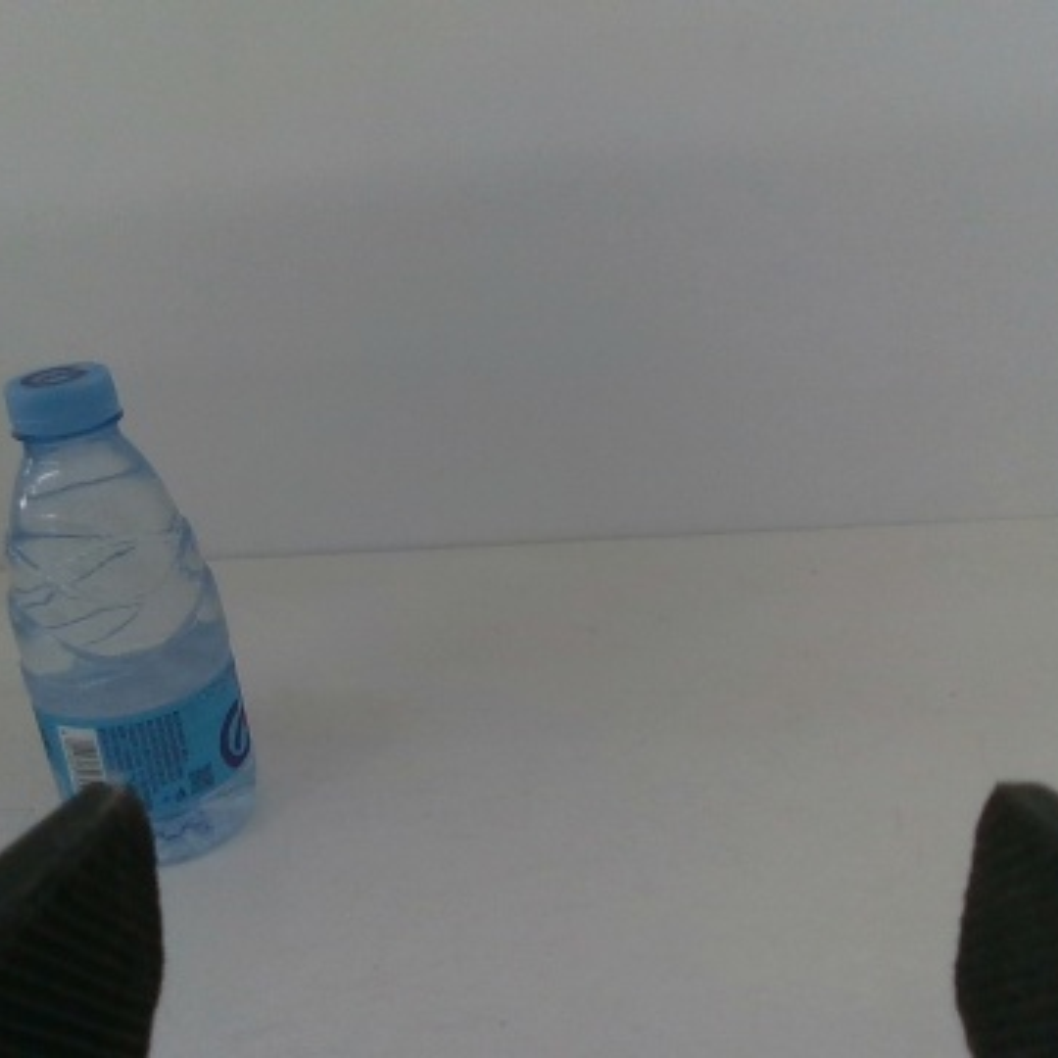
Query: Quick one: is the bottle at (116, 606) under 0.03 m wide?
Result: No
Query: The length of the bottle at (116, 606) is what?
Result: Looks like 0.162 m.
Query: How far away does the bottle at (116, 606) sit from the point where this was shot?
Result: Approximately 0.405 m.
